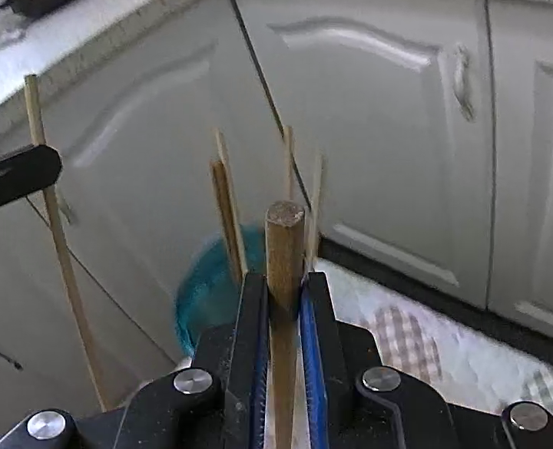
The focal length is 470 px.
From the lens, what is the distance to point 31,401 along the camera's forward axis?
2.413ft

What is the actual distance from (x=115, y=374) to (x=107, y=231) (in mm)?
312

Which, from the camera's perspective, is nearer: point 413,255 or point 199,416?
point 199,416

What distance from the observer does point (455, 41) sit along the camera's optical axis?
515mm

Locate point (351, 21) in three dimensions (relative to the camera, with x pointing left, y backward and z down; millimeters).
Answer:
(-106, -611, -280)

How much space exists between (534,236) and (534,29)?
0.347 meters

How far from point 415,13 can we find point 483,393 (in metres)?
0.438

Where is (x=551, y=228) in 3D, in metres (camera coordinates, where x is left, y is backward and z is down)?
(-0.407, -0.619, 0.016)

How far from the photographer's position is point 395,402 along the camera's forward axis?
0.073m

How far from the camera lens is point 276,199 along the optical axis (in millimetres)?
1022

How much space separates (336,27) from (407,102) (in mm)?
150

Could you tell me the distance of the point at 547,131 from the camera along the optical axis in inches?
20.16

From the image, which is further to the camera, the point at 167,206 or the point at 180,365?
the point at 180,365

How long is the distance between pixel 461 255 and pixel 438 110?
32.4 centimetres

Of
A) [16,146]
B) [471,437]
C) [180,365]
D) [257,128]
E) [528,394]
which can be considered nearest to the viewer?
[471,437]

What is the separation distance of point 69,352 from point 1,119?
43.6cm

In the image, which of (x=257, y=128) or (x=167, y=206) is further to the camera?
(x=257, y=128)

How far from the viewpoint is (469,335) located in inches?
16.30

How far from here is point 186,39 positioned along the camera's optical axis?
0.712 meters

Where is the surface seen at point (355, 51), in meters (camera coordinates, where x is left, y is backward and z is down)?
(-0.115, -0.647, -0.250)

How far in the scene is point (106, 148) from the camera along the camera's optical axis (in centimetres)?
68.7

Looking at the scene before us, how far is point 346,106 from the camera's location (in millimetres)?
752

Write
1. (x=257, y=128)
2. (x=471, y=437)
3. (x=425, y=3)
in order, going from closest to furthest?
(x=471, y=437) → (x=425, y=3) → (x=257, y=128)
